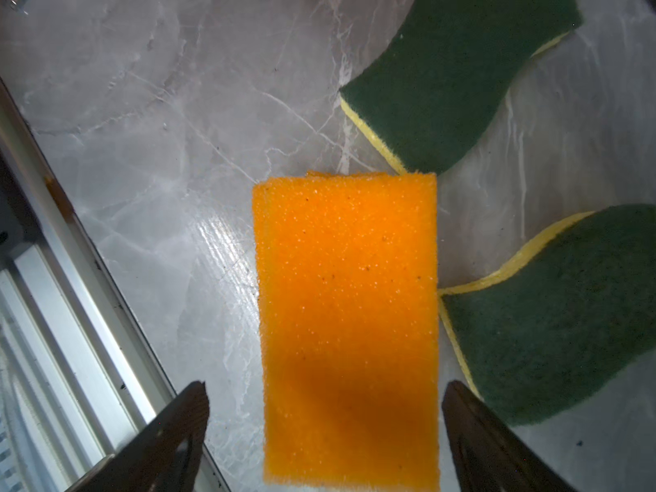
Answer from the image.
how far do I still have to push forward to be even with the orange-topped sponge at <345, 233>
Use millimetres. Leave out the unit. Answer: 36
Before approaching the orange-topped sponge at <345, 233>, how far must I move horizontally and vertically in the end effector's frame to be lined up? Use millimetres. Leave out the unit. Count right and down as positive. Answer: 8, -40
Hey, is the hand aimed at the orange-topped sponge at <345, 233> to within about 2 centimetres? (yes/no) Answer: No.
